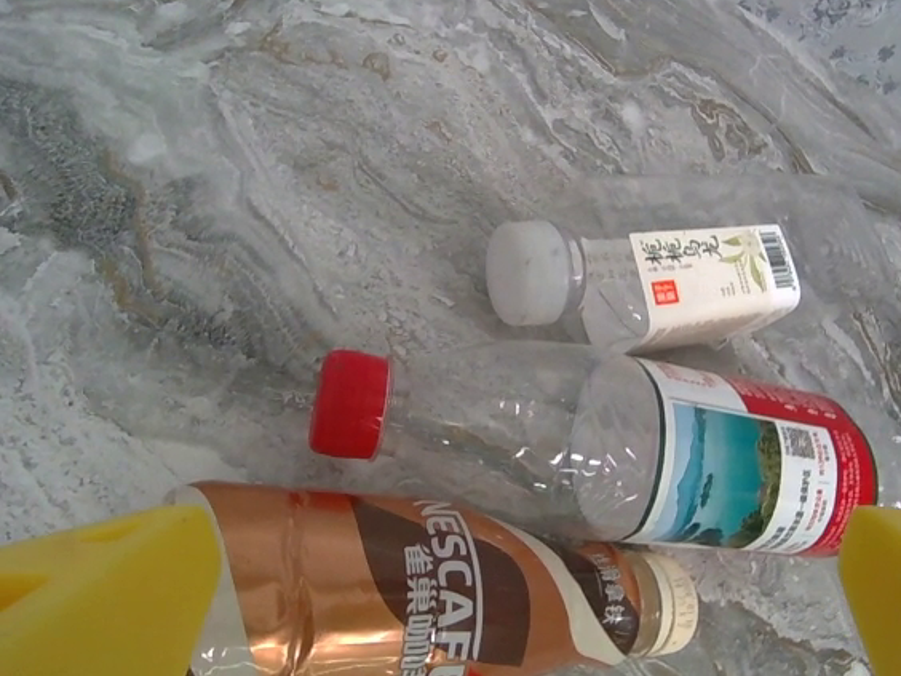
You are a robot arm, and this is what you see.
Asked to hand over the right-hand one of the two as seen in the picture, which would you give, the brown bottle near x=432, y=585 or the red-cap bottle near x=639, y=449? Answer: The red-cap bottle
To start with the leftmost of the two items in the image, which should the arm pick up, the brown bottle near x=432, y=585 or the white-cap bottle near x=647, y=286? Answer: The brown bottle
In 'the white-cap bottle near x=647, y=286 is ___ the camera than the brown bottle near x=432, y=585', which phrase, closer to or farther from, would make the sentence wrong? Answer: Closer to
